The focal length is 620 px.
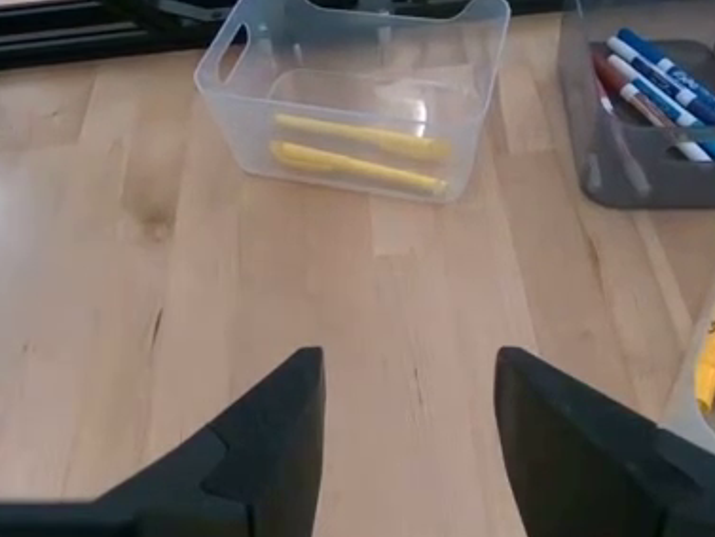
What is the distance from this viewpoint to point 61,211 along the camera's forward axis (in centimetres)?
46.3

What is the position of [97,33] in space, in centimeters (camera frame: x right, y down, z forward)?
(-23.7, -21.4, 56.1)

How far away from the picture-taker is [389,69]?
0.53 metres

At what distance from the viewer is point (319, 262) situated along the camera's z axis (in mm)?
418

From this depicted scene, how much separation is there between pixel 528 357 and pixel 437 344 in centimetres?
28.1

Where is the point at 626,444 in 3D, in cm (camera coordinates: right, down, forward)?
(3.1, 2.0, 7.1)

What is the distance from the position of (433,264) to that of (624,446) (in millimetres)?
342

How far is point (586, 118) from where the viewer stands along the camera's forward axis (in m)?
0.42

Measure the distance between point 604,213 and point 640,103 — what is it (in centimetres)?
10.0

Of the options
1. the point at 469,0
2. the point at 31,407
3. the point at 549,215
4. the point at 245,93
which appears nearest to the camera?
the point at 31,407

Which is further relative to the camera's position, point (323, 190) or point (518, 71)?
point (518, 71)

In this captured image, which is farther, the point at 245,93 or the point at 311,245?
the point at 245,93

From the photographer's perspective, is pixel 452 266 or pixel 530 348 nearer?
pixel 530 348

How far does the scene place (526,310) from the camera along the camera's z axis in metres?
0.39

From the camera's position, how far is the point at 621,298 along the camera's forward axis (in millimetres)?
387

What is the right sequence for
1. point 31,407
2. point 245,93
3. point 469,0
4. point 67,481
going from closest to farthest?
point 67,481 < point 31,407 < point 245,93 < point 469,0

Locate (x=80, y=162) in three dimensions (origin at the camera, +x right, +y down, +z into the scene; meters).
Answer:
(-0.222, -0.085, 0.491)

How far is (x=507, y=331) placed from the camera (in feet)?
1.25

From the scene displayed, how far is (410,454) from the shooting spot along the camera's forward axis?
34.0 cm

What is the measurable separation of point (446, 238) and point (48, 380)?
27.4 centimetres

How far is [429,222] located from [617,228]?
12.5cm

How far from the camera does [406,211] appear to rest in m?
0.44

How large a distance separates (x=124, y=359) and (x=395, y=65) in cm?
32.4
